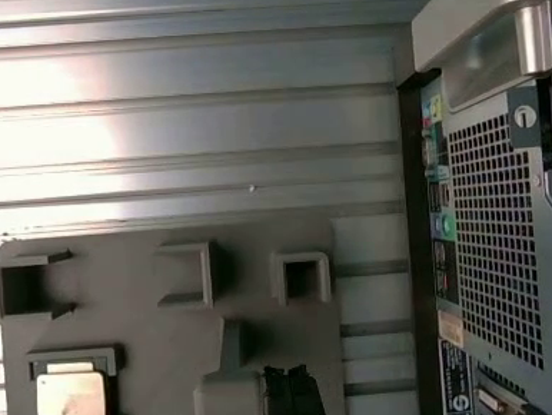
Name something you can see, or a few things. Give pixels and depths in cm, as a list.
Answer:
- cpu (72,402): 34.6 cm
- grey fixture plate (148,326): 36.4 cm

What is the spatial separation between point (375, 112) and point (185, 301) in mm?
174

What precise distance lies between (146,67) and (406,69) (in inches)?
6.56

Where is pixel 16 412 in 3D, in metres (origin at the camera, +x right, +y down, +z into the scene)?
(-0.168, 0.133, 0.359)

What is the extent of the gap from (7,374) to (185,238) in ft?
0.48

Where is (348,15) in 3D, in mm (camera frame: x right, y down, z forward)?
(48, -128, 378)

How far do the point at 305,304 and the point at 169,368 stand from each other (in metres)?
0.10

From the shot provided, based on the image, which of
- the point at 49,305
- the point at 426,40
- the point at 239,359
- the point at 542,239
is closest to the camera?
the point at 542,239

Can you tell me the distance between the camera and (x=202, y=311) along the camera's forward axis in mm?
366

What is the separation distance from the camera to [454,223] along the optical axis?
12.82 inches

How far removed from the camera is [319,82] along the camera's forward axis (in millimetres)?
377

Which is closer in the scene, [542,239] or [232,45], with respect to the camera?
[542,239]

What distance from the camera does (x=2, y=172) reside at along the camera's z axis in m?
0.37

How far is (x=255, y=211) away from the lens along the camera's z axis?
1.231ft

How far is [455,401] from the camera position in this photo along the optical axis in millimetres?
363

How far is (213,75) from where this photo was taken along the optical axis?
37.3 cm

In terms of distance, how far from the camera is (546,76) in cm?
22.9

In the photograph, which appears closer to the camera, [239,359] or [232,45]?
[239,359]
